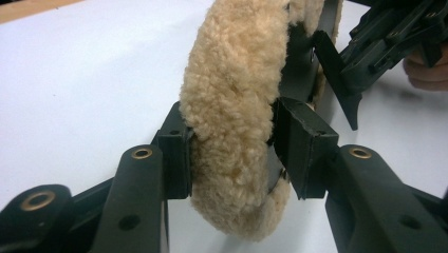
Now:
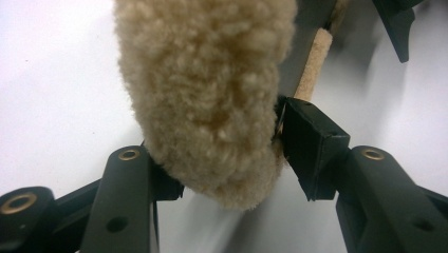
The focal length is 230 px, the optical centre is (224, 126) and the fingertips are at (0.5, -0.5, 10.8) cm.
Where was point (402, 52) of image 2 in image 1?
[352, 122]
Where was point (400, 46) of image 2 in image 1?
[351, 118]
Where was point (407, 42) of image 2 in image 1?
[356, 116]
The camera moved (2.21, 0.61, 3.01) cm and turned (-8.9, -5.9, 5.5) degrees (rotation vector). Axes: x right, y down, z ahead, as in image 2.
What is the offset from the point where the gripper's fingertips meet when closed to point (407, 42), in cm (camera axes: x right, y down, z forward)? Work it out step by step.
In image 1: (356, 116)
Lens distortion: too large to triangulate
Depth ~ 13.8 cm
Right of the camera = (x - centre x) * depth / focal length = (407 - 224) * 13.8 / 230 = 11.0 cm
Down from the camera = (y - centre y) * depth / focal length = (42 - 126) * 13.8 / 230 = -5.0 cm
From the fingertips = (right, down, depth) - fingertips = (11.0, -5.0, 13.8) - (0.5, -0.5, 10.8) = (10.5, -4.5, 3.0) cm
Would closing now pinch that exact spot? no
